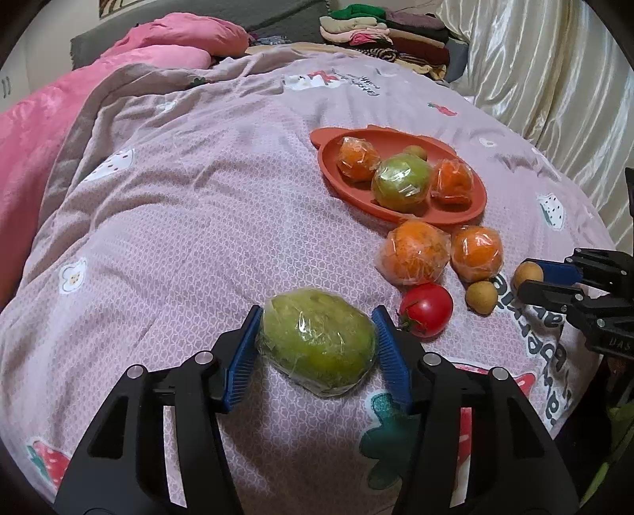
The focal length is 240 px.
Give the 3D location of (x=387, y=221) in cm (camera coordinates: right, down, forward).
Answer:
(4.8, -2.1, 15.8)

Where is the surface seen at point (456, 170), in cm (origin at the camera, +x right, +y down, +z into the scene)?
(11.8, -7.0, 17.3)

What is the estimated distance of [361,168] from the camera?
7.25 inches

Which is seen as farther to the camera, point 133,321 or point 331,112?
point 331,112

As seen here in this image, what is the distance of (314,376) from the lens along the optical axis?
0.085m

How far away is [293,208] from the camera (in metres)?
0.164

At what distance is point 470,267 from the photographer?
0.138 metres

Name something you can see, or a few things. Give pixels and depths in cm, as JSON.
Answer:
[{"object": "tomato", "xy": [426, 309], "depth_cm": 11.5}, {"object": "wrapped green fruit", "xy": [317, 344], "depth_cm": 8.5}, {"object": "quilt", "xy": [197, 221], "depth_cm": 15.5}]

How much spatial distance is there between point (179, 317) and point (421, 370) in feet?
0.366

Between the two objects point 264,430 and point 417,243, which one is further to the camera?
point 417,243

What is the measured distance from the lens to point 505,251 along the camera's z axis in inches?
6.33

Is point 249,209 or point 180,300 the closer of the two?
point 180,300

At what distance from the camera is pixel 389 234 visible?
140 millimetres

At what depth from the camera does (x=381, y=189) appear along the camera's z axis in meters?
0.168

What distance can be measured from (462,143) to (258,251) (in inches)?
11.93

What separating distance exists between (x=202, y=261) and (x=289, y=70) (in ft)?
1.782

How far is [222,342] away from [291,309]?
0.101ft

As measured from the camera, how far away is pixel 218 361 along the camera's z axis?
0.247 ft
